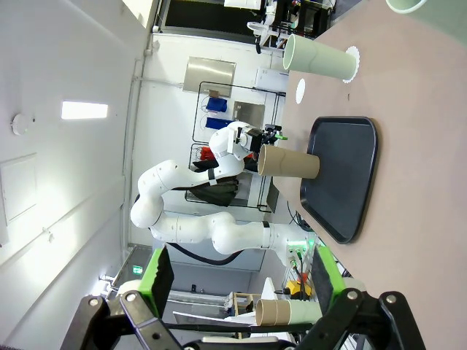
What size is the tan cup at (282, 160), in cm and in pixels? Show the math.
Actual span ~ 16.9 cm
Edge pixels: (258, 159), (319, 163)
Span in the image = sqrt((319 - 258)**2 + (163 - 159)**2) = 61 px
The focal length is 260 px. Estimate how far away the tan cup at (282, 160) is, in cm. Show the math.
Depth = focal length * actual span / span in the image = 260 * 16.9 / 61 = 72.0 cm
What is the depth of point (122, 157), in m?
4.171
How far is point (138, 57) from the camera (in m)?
3.894
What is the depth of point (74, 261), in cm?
290.6
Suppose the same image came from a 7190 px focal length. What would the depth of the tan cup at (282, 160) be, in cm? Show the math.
Depth = focal length * actual span / span in the image = 7190 * 16.9 / 61 = 1992.0 cm
